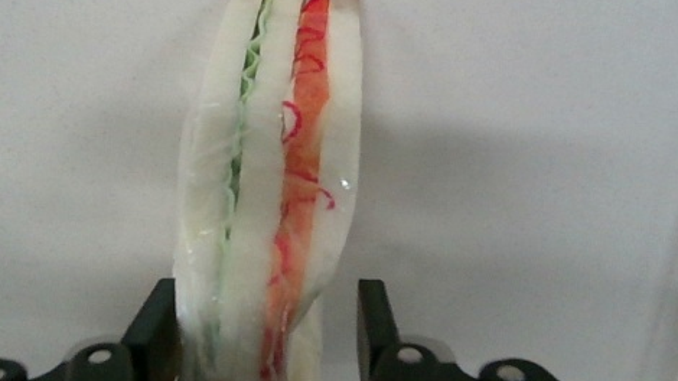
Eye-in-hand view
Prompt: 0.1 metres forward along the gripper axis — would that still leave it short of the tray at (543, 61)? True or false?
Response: False

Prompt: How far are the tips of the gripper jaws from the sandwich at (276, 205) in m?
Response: 0.042 metres

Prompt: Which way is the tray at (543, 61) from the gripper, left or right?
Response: Right

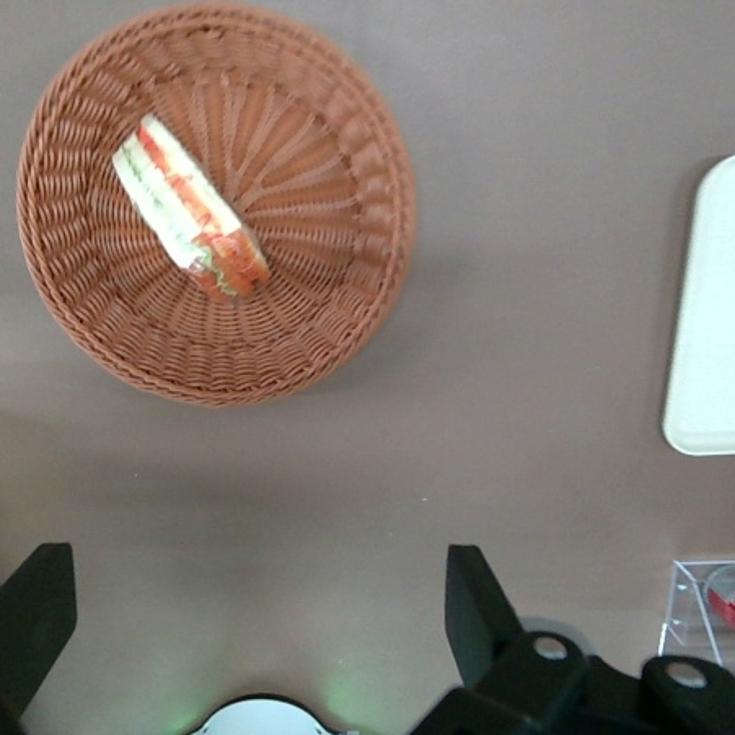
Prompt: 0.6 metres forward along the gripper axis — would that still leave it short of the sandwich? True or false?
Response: False

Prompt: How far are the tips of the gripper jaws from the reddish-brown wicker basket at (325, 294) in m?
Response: 0.375 metres

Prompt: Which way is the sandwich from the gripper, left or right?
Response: Left

